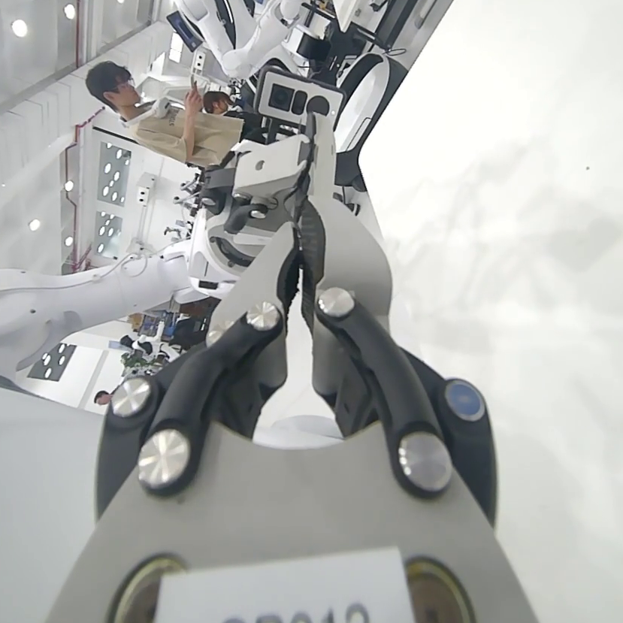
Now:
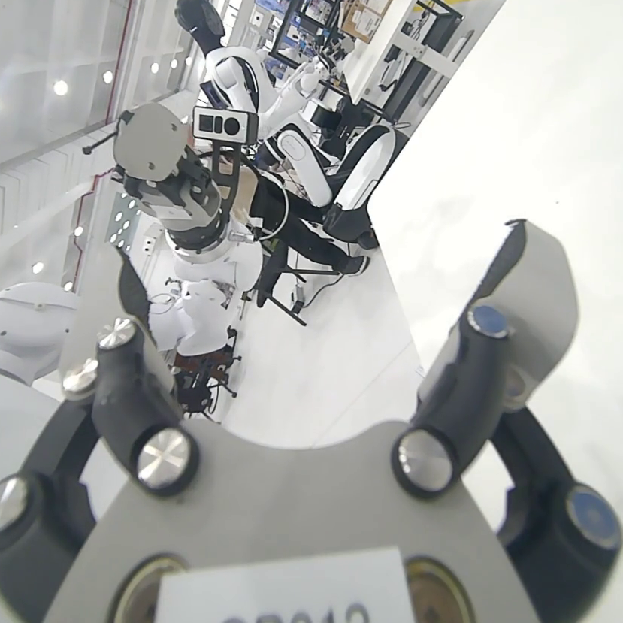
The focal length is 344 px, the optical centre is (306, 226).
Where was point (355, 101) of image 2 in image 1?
[344, 27]
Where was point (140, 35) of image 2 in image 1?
out of view
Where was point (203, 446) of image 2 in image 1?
on the gripper
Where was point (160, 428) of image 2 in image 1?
on the gripper
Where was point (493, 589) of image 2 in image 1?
on the gripper
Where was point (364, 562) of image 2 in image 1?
on the gripper
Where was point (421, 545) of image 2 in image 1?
on the gripper
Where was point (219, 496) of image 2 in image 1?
on the gripper
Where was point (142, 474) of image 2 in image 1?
on the gripper
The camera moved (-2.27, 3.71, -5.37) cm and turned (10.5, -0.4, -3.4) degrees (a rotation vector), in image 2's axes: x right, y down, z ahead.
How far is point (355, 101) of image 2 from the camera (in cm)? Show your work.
Match in image 1: (344, 27)
Lens distortion: small
Without the rotation = (344, 27) rotated by (-10.5, 0.4, 3.4) degrees = (352, 106)
Disparity in y = 106 − 101 = 5 px, too small to triangulate
Depth ≈ 152.4 cm
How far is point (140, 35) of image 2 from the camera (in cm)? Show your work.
Match in image 1: out of view, so can't triangulate
Depth ≈ 484.4 cm
